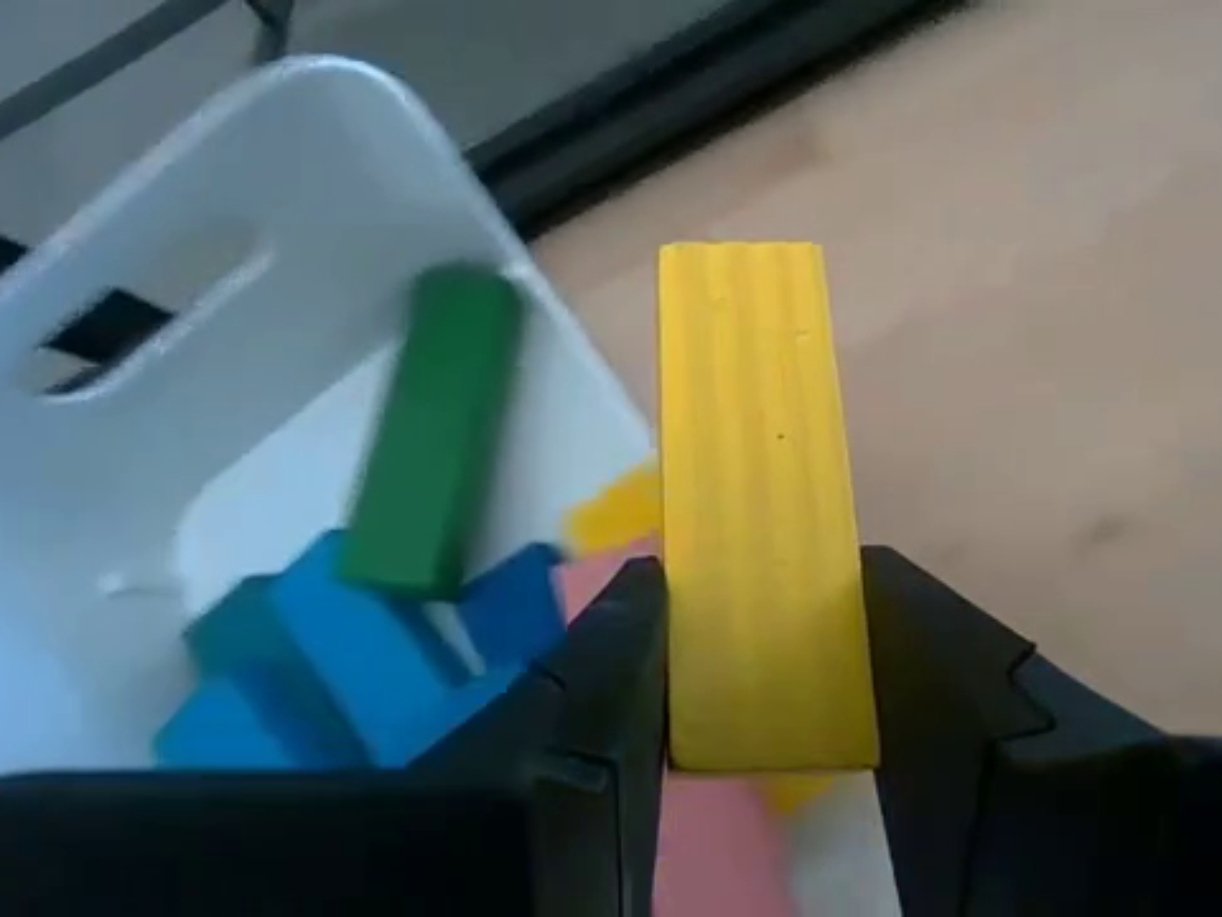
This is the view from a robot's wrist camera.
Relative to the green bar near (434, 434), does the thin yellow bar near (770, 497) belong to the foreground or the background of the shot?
the foreground
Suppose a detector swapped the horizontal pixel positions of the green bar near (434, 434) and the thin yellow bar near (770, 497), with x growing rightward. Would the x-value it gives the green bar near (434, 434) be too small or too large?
too large
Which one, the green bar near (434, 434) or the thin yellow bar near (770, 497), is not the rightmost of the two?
the green bar
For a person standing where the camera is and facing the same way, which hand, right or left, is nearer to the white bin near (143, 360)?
left
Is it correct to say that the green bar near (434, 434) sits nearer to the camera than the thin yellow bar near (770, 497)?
no
